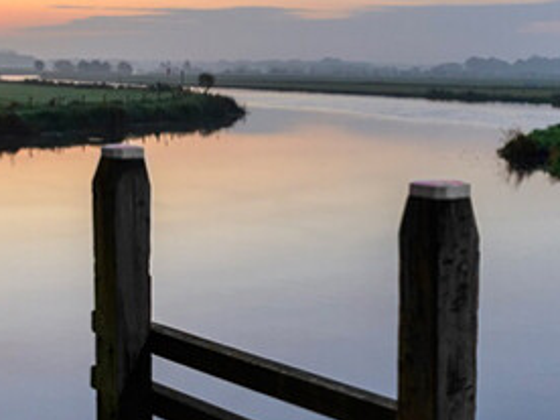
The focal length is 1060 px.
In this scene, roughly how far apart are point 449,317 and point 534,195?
83.8 ft

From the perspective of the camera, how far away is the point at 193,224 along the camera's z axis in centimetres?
2387

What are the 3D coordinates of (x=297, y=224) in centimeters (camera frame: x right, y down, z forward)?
(36, 32, 2445)

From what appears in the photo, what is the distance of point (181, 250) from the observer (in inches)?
805

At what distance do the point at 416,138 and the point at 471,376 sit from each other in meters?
51.1

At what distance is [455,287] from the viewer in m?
5.06

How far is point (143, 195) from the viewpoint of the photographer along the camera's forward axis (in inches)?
271

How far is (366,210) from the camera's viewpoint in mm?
27229

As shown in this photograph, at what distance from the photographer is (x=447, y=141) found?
5417cm

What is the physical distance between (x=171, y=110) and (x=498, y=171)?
113 ft

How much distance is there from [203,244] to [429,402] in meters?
16.2

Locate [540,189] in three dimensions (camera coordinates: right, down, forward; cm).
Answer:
(740, -59, 3138)

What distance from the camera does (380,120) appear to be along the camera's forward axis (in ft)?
245

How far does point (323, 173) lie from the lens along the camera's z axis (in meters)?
36.7

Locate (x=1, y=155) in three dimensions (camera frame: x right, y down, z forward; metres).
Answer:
(-10.95, -2.15, 40.83)

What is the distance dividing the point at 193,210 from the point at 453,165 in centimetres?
1601

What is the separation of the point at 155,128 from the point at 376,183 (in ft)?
98.5

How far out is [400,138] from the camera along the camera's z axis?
5578 centimetres
